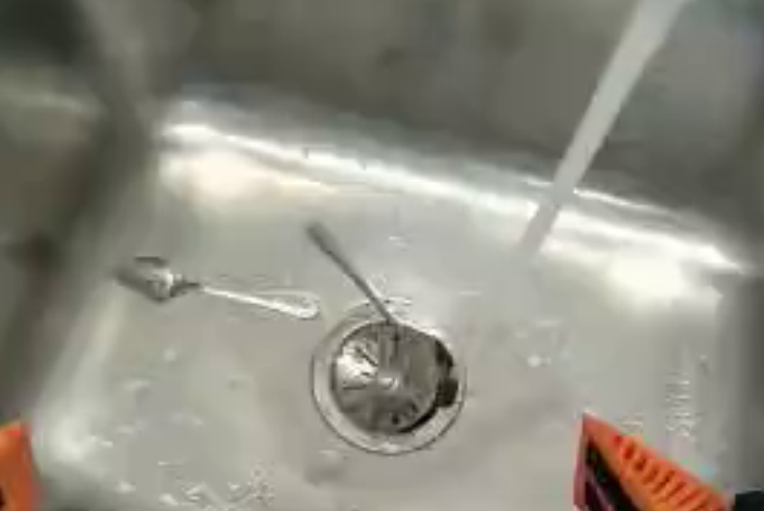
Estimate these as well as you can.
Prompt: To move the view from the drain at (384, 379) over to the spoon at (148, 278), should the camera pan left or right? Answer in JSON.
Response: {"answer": "left"}

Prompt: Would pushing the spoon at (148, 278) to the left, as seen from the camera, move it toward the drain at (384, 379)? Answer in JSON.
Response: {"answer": "no"}

